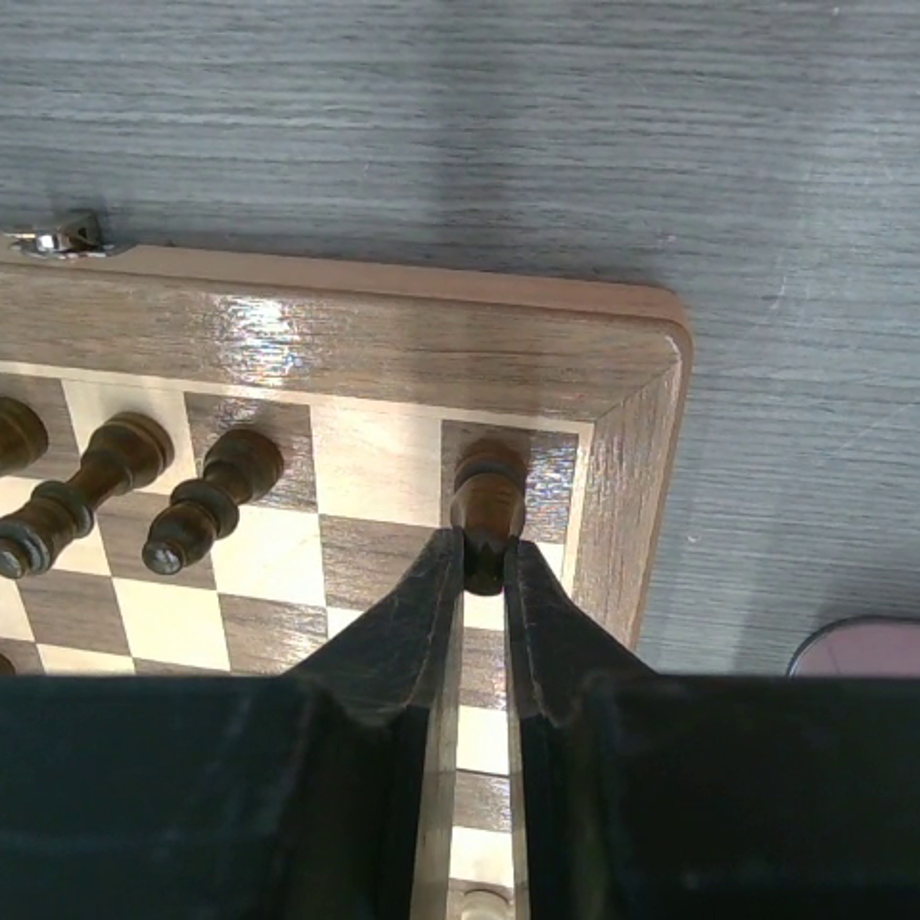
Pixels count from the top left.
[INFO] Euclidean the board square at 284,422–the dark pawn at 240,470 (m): 0.015
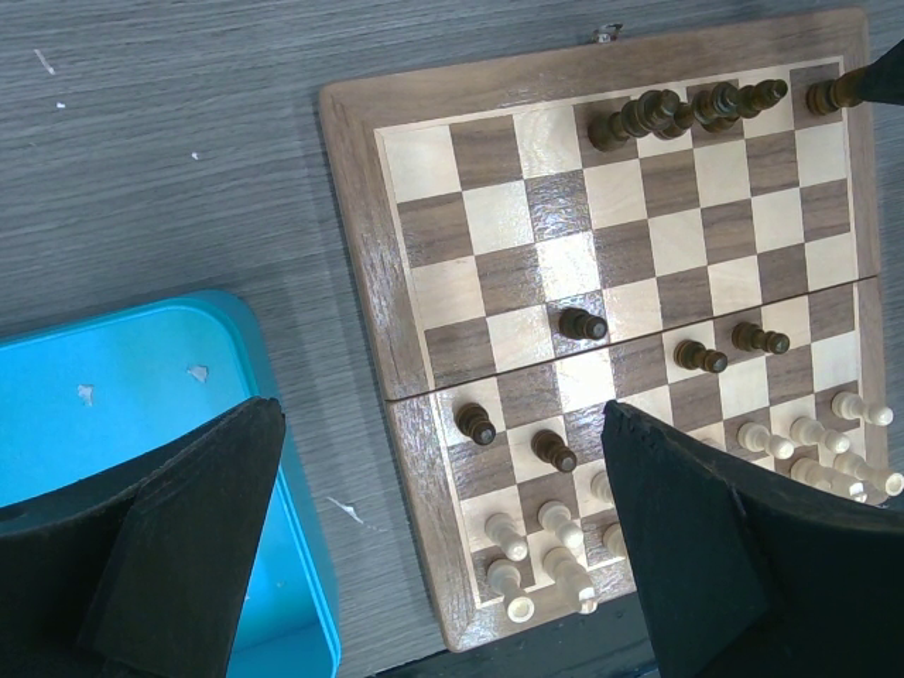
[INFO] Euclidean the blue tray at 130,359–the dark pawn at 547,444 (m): 0.200
